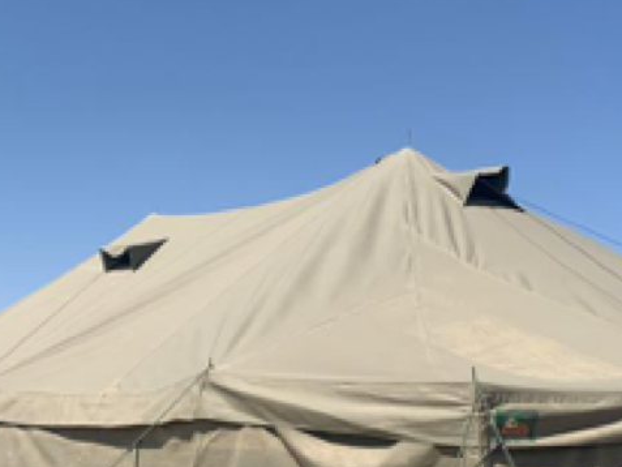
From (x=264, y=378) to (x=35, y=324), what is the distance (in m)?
5.24

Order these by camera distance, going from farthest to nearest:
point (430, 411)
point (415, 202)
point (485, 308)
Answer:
point (415, 202) > point (485, 308) > point (430, 411)

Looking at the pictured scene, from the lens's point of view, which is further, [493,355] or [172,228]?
[172,228]

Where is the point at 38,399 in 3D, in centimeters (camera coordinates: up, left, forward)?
(-128, 210, 765)

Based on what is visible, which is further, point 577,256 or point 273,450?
point 577,256

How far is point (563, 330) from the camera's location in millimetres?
6474

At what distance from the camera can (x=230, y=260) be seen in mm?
9065

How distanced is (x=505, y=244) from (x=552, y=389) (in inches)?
110

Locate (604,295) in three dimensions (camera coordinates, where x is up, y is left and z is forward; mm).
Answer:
(-460, -2075, 7628)

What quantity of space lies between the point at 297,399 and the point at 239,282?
2.36m

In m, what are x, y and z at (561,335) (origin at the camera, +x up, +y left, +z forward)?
(-0.63, -1.49, 6.34)

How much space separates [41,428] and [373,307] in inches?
114

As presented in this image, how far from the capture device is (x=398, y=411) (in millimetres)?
5389

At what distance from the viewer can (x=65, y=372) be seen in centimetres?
790

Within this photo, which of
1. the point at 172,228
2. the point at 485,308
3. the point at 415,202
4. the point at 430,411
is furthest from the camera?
the point at 172,228

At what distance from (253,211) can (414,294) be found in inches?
155

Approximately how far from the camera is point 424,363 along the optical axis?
18.7 ft

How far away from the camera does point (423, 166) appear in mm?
8849

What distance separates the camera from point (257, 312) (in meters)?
7.21

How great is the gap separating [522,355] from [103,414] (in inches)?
113

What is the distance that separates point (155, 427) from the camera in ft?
21.4

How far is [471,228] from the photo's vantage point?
26.7 feet

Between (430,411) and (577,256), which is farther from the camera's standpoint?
(577,256)
